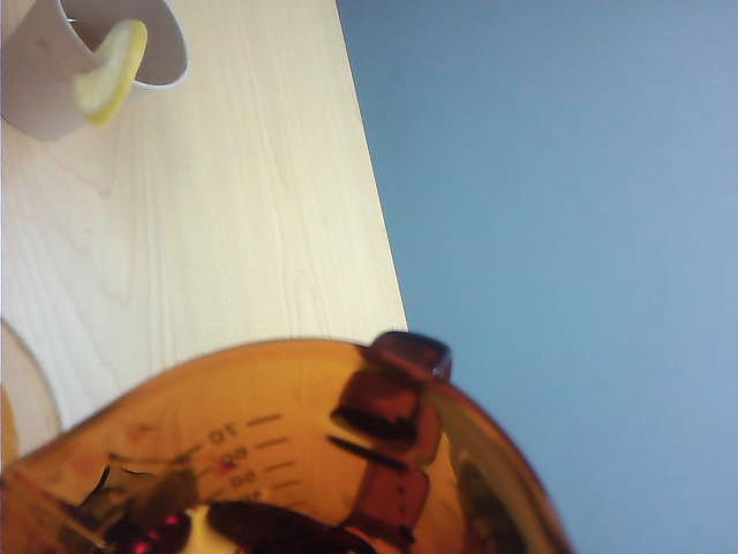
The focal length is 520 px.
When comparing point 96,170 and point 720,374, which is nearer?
point 96,170

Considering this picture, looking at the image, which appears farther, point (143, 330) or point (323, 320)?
point (323, 320)

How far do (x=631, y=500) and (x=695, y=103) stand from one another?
0.389 m

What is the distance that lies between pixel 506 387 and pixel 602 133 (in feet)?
0.943

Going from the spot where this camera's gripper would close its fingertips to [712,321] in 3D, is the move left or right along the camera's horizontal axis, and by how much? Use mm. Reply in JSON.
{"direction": "right", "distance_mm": 321}

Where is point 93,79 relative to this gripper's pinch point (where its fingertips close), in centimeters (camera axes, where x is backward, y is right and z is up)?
(-15.0, -12.3, 12.9)

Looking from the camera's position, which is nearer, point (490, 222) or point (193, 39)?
point (193, 39)

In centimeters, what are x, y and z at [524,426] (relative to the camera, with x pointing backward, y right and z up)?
(-57.8, 16.3, -16.6)

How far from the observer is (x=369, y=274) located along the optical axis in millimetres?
602

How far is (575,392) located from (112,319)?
0.446 metres

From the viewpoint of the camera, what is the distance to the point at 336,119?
0.632 m

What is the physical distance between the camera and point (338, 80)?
2.182 ft

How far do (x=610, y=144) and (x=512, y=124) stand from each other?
107mm

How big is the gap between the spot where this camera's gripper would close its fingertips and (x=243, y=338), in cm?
32.7

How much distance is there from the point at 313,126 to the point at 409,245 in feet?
0.604

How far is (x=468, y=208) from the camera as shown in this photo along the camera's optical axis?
0.614 metres

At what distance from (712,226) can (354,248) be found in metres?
0.351

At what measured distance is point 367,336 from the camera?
56.3 cm

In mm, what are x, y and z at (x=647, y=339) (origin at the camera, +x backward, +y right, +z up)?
(-517, 266, -63)

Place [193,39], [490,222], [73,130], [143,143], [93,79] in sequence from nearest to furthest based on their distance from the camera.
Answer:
[93,79] < [73,130] < [143,143] < [193,39] < [490,222]

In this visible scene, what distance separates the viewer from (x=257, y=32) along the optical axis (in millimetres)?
538

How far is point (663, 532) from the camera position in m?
0.508

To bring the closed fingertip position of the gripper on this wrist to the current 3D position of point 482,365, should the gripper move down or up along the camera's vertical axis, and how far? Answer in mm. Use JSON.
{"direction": "down", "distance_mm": 66}

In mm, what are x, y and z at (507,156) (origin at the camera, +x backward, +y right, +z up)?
(-590, 149, 134)

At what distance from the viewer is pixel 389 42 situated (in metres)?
0.671

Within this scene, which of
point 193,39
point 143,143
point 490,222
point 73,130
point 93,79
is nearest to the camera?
point 93,79

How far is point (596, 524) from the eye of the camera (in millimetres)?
539
